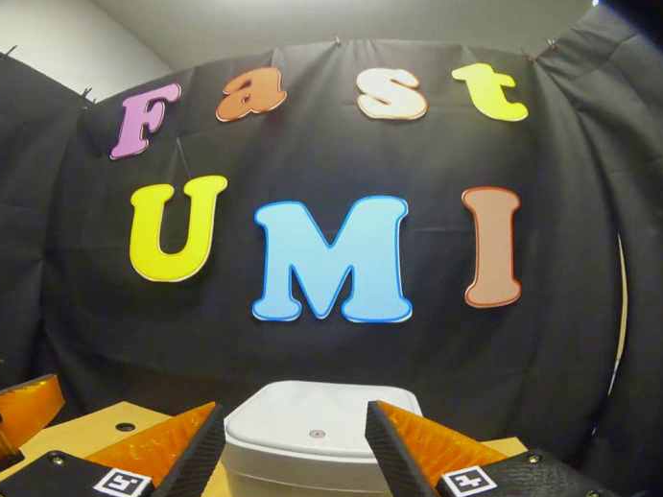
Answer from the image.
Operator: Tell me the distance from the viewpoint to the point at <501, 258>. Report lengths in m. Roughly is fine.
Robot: 0.61 m
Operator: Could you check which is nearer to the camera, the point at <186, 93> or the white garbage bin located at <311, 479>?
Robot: The white garbage bin located at <311, 479>
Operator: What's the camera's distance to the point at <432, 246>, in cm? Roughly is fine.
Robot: 63 cm
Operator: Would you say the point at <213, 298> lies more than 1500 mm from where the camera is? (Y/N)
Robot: N
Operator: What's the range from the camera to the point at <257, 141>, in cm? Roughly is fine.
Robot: 75 cm
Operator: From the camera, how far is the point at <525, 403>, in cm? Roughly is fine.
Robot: 55 cm
